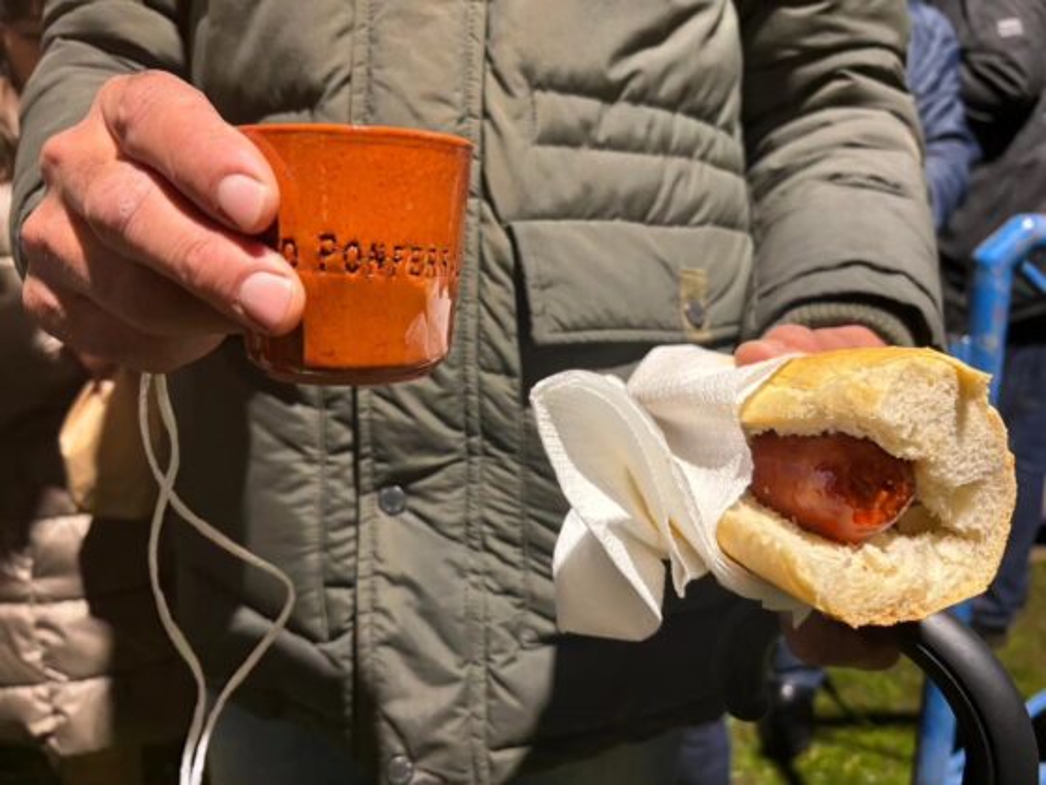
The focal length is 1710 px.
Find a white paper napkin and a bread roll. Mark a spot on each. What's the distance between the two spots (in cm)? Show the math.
White paper napkin: pixel (647, 485), depth ~ 51.5 cm
Bread roll: pixel (916, 434), depth ~ 47.3 cm
Gap in the image plane ~ 7.3 cm
Depth gap = 51.5 - 47.3 = 4.2 cm
Straight-line distance = sqrt(gap in the image plane**2 + depth gap**2) = sqrt(7.3**2 + 4.2**2) = 8.4 cm
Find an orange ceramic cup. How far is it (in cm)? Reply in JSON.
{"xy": [365, 249], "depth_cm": 43.3}
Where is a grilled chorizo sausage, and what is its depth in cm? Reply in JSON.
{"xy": [832, 483], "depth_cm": 48.2}
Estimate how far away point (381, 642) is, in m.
0.58
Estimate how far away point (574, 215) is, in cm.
57.3
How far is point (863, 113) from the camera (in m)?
0.63
